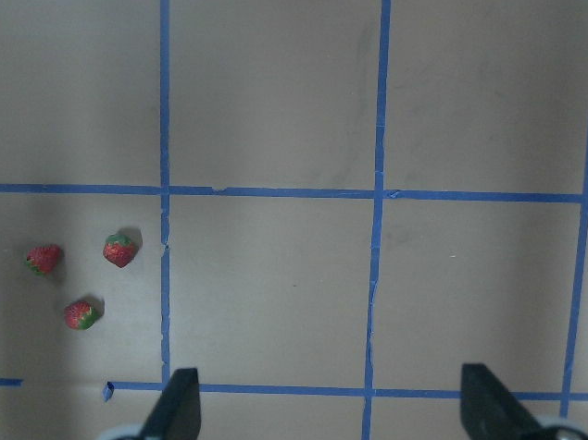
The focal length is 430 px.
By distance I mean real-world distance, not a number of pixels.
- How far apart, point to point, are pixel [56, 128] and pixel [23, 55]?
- 3.4 inches
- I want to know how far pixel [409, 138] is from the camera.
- 18.8 inches
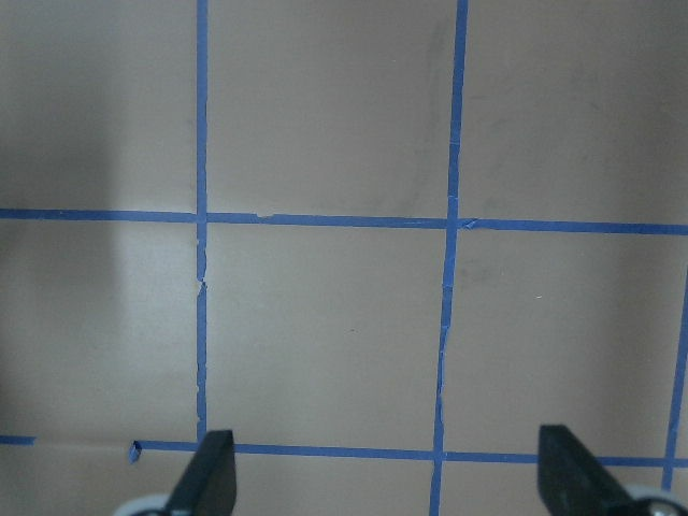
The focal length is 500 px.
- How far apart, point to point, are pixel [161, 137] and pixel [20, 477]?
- 15.3 inches
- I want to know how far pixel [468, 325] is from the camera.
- 19.4 inches
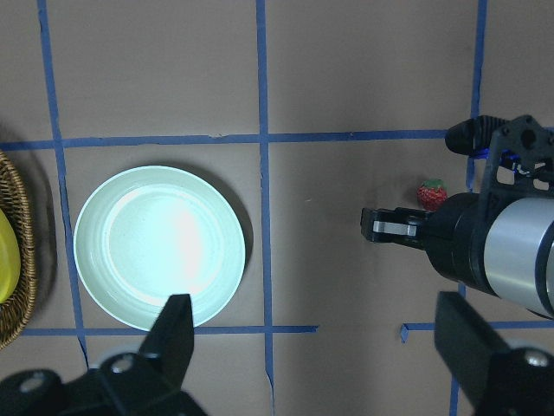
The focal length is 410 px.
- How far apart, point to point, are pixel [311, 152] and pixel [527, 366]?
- 14.9 inches
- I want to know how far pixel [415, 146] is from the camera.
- 18.1 inches
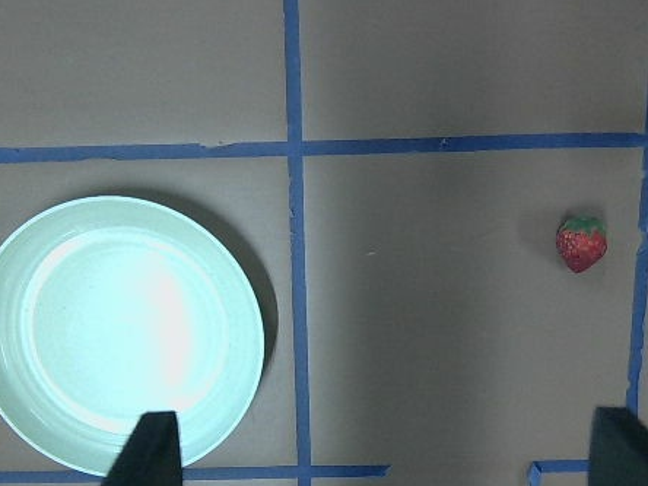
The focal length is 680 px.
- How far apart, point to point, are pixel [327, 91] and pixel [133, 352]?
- 8.9 inches
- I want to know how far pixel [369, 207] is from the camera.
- 18.3 inches
